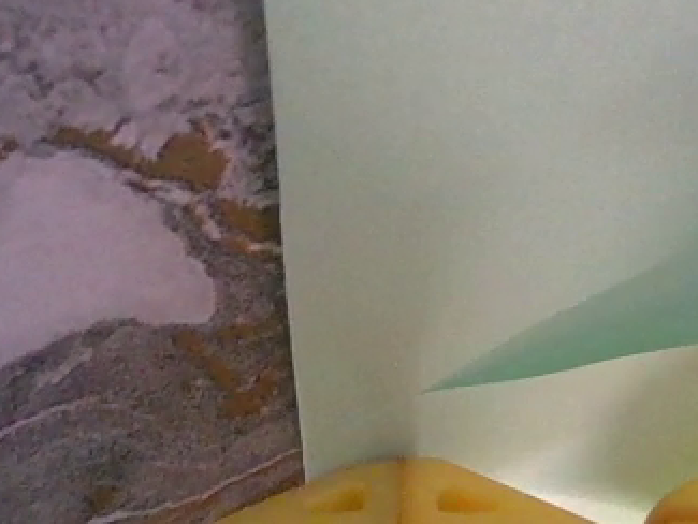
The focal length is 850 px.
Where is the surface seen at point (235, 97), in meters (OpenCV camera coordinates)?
(-0.009, -0.012, 0.063)

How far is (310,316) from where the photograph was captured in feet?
0.254

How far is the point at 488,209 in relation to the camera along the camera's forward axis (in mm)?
81

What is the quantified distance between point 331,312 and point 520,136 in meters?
0.024

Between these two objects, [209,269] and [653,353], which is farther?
[653,353]

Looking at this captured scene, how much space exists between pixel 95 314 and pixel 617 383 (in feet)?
0.214

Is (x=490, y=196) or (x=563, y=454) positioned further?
(x=563, y=454)

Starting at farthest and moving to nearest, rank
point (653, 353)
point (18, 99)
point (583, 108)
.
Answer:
point (653, 353) > point (583, 108) > point (18, 99)

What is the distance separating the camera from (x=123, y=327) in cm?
6.9

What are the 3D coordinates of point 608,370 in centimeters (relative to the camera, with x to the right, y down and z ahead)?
(3.2, 1.3, 10.2)

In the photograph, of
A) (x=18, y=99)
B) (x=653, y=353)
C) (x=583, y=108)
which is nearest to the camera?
(x=18, y=99)

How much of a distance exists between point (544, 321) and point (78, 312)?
1.95 inches

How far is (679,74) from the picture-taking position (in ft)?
0.273

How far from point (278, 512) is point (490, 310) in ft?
0.095

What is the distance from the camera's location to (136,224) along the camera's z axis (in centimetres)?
6.5

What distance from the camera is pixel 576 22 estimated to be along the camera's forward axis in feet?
0.244

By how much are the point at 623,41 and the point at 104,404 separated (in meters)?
0.057

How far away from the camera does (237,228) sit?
6.9 cm

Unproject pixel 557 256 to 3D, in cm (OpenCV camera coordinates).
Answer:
(2.2, -0.1, 8.9)

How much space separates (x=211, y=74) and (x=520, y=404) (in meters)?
0.056

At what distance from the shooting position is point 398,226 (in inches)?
3.02

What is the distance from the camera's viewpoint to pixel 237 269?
71 mm

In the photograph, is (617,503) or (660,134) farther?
(617,503)
